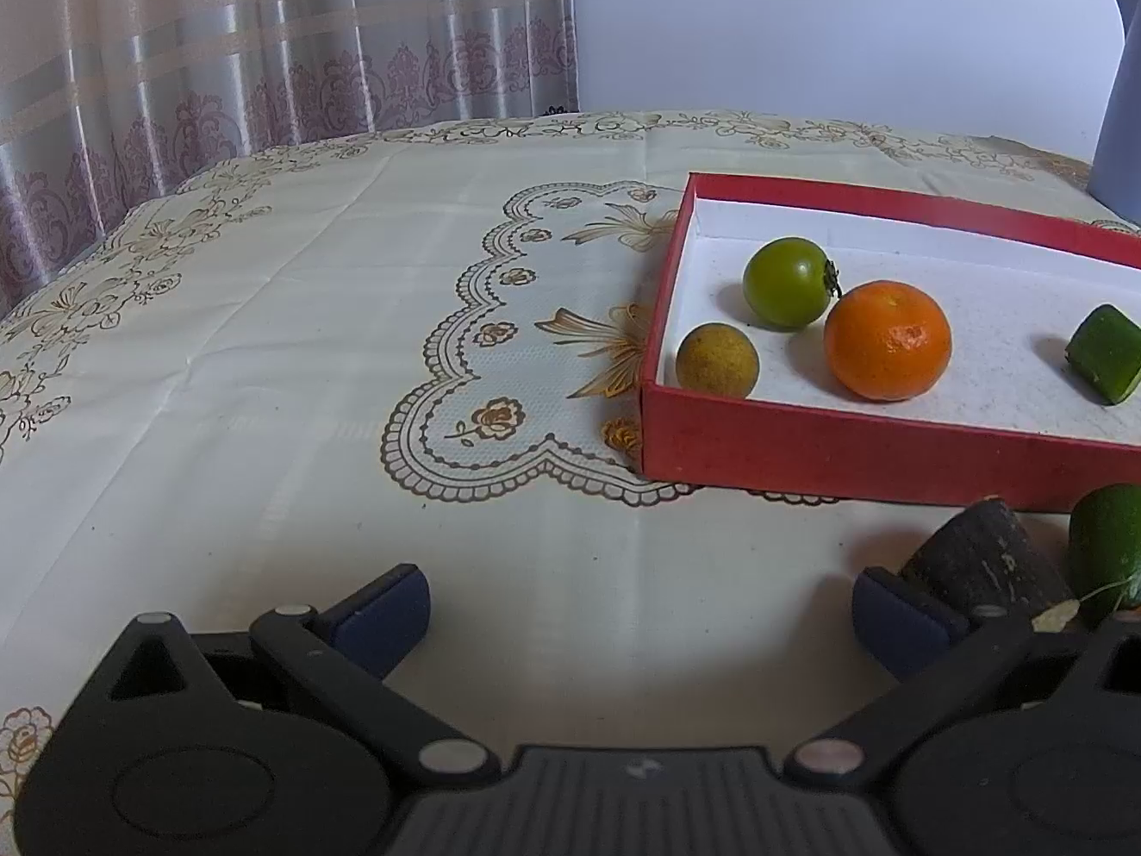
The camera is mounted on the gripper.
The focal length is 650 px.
Facing the lens head-on, would the green tomato at 791,280 be off to your left or right?
Left.
Horizontally speaking, is the yellow fruit at 714,362 between the orange at 887,338 and the right edge of the image?
No.
